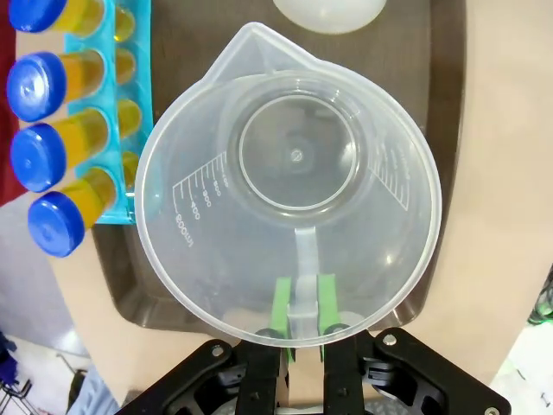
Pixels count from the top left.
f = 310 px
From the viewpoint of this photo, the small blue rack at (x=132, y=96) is 190 millimeters away.
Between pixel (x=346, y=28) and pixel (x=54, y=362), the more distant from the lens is pixel (x=54, y=362).
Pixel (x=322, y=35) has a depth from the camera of 198 millimeters.
